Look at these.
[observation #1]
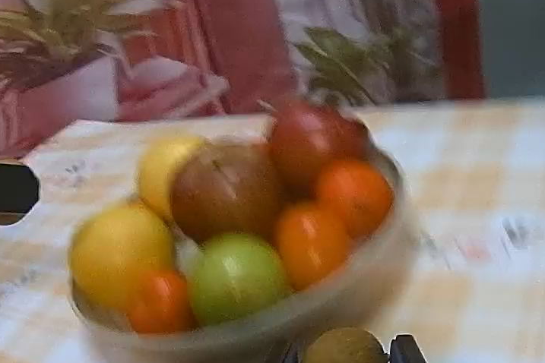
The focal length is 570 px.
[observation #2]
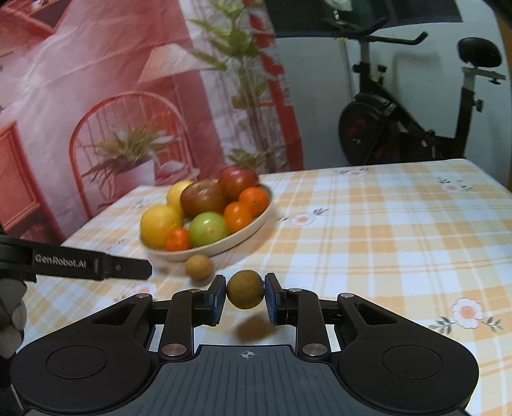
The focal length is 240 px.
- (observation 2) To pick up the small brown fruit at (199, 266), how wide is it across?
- The breadth of the small brown fruit at (199, 266) is about 2.7 cm.
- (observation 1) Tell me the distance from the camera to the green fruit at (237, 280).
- Along the camera's viewing axis, the green fruit at (237, 280) is 23.0 cm out.
